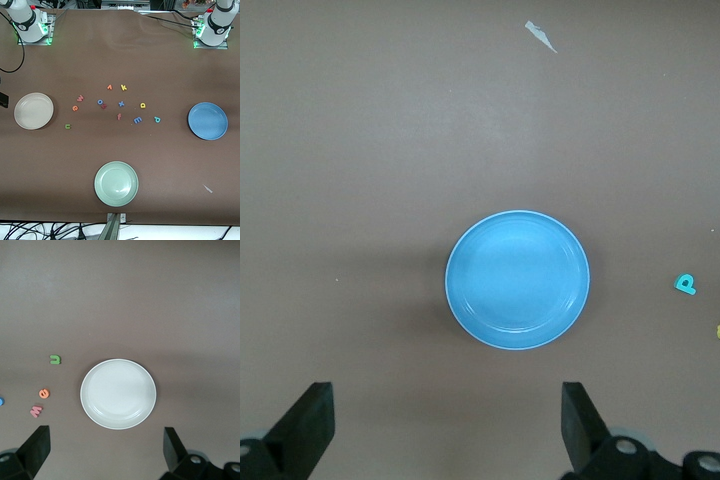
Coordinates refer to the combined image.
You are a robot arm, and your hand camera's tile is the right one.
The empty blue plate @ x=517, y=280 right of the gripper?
yes

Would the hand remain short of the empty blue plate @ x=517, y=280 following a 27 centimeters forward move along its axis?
yes

